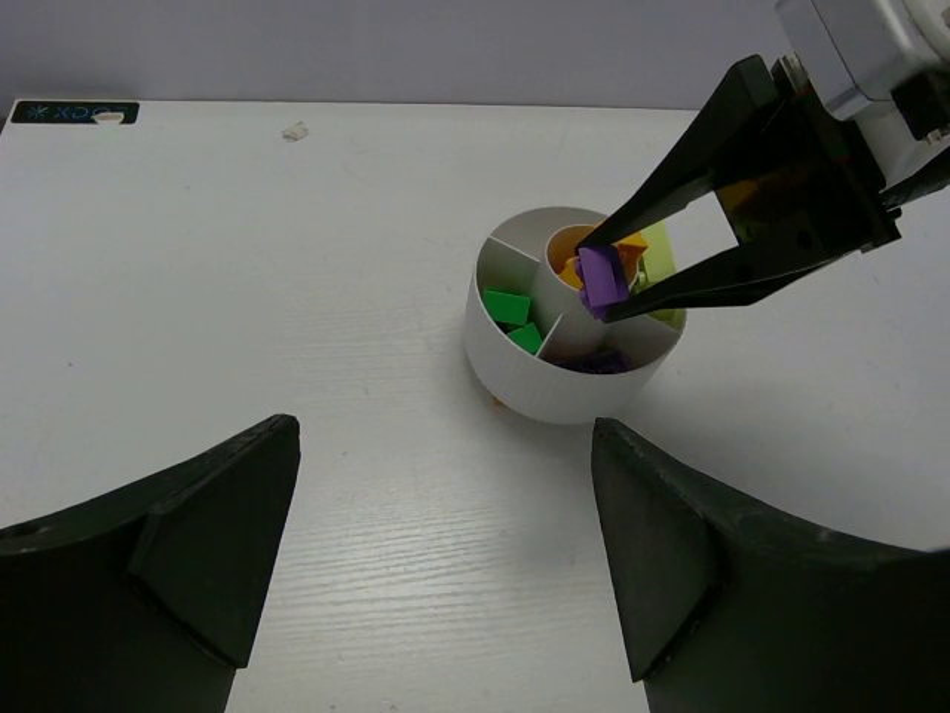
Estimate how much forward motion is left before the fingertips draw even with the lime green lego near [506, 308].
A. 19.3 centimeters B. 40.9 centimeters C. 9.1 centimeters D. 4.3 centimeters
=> A.
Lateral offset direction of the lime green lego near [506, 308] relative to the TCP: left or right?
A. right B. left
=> A.
